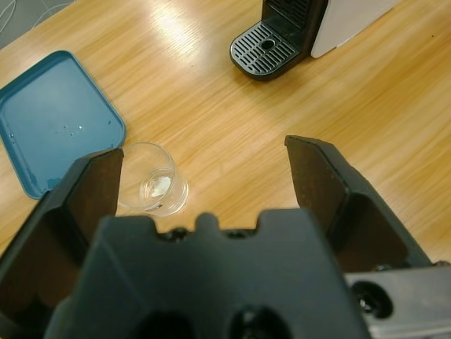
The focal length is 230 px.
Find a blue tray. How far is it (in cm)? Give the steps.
Position in the image: (53, 118)
Edge pixels: (6, 151), (99, 90)
Size in pixels = √((99 - 6)² + (151 - 90)²) = 111 px
True size ≈ 17.0 cm
Depth = focal length · true size / size in pixels = 230 · 17.0 / 111 = 35.2 cm
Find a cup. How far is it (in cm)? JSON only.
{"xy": [153, 189], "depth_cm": 31.6}
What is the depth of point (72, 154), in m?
0.350
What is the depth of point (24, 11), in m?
1.673
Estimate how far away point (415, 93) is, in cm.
30.8
